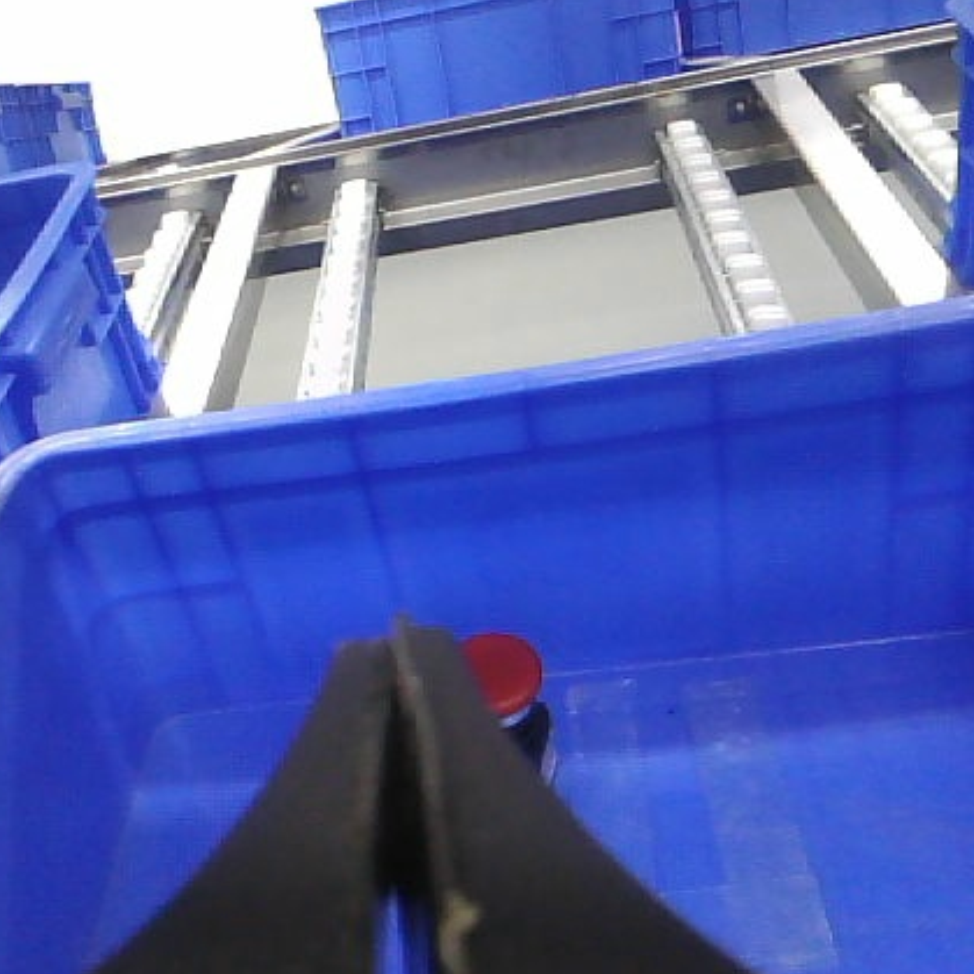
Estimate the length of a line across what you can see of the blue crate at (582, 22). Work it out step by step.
Physical span ≈ 42.7 cm
Edge pixels: (330, 72), (672, 4)
Span in the image = √((672 − 330)² + (72 − 4)²) = 349 px
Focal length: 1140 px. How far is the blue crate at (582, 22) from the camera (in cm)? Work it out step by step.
Depth = focal length × physical span / span in the image = 1140 × 42.7 / 349 = 139.5 cm
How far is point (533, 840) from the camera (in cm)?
7.7
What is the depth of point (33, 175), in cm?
76.2
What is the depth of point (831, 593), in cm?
48.4
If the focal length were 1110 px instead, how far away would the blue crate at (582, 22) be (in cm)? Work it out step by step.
Depth = focal length × physical span / span in the image = 1110 × 42.7 / 349 = 135.8 cm
